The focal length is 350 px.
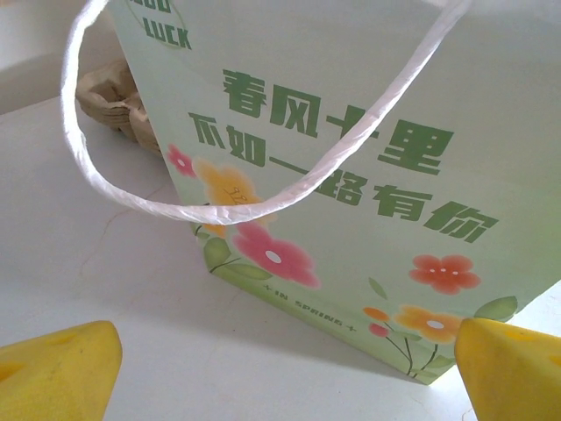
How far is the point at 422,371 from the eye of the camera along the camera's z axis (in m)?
0.247

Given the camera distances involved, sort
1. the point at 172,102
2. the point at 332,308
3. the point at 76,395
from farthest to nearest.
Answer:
1. the point at 332,308
2. the point at 172,102
3. the point at 76,395

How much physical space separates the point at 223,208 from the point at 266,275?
18.8 cm

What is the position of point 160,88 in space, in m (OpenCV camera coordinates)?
(-0.057, -0.058, 0.163)

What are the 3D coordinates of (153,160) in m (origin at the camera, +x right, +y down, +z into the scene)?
(-0.158, -0.061, 0.426)

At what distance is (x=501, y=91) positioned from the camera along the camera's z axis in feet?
0.291

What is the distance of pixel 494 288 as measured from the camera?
0.481 ft

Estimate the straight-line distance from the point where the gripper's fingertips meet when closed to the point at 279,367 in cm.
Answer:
19.7

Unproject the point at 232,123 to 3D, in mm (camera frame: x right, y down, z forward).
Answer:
(-21, -38, 150)

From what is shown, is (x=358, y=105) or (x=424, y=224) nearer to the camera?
(x=358, y=105)

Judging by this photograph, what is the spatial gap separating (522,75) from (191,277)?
29.3cm

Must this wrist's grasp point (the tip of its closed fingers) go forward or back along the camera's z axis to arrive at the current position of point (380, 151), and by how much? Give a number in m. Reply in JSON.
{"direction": "forward", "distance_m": 0.026}

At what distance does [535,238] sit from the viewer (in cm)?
11.9

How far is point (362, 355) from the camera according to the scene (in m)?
0.274

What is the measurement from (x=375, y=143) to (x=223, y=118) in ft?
0.226

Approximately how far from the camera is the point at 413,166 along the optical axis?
11.8 centimetres

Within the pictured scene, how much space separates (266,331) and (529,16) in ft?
0.870

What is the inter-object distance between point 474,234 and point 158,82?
0.495 feet

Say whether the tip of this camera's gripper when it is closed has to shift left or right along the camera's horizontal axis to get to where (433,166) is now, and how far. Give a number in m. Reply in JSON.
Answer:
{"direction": "right", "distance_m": 0.049}

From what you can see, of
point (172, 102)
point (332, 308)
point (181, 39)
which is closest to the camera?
point (181, 39)

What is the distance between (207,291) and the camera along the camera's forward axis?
312mm

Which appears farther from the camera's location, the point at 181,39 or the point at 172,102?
the point at 172,102

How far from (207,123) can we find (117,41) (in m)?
0.519

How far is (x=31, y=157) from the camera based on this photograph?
43.5 cm

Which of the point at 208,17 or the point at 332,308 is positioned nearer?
the point at 208,17

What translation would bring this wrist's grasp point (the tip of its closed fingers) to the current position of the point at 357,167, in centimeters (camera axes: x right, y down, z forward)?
(2.7, -5.1, 3.6)

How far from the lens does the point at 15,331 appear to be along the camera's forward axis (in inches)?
11.39
